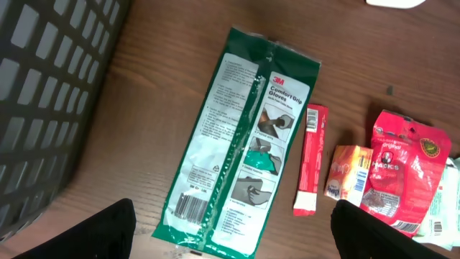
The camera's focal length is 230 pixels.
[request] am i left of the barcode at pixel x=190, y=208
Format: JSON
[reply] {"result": false}
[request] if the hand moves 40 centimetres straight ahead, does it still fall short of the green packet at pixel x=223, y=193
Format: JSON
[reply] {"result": false}
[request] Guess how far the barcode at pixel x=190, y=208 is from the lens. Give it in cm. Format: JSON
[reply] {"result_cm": 29.9}
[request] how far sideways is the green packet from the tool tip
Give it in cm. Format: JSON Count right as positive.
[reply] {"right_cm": -1.1}
